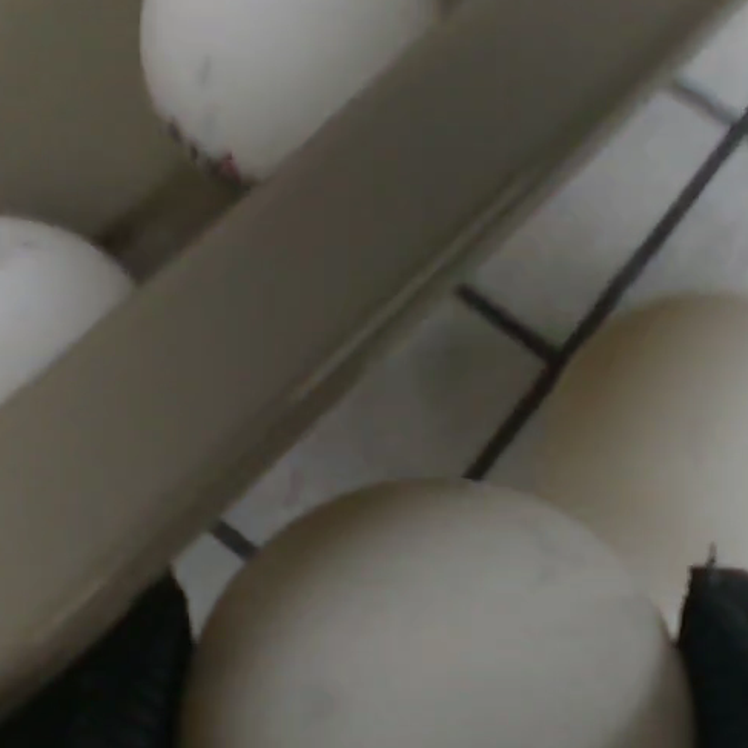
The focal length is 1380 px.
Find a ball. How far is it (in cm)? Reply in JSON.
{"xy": [435, 716], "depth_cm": 9.6}
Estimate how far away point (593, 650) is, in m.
0.100
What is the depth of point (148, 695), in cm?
9.8
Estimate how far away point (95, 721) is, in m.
0.090
